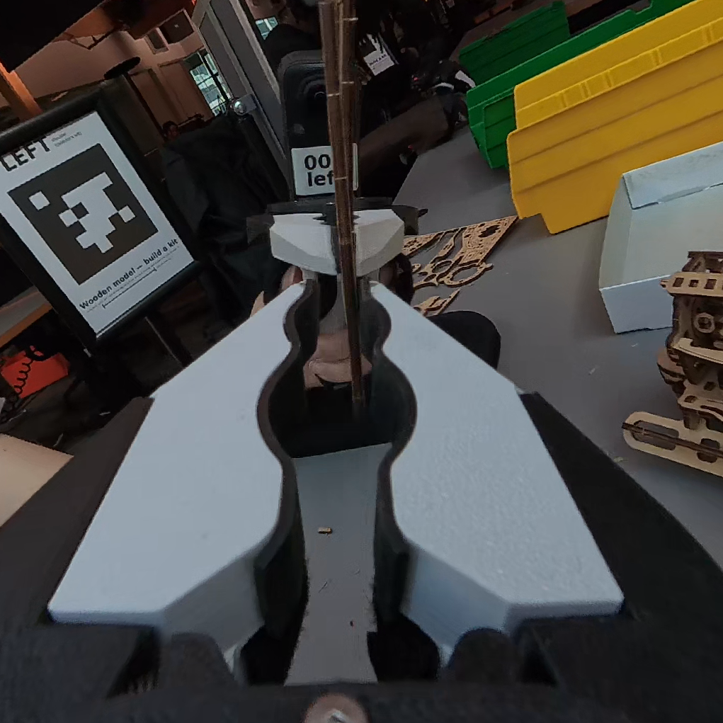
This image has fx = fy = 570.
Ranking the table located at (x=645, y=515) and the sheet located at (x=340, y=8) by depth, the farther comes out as the sheet.
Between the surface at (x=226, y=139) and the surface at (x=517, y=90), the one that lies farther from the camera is the surface at (x=226, y=139).
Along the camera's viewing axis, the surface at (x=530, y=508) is 7.7 cm out.
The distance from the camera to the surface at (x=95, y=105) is 80.6 cm.
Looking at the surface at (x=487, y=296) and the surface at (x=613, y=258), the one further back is the surface at (x=487, y=296).
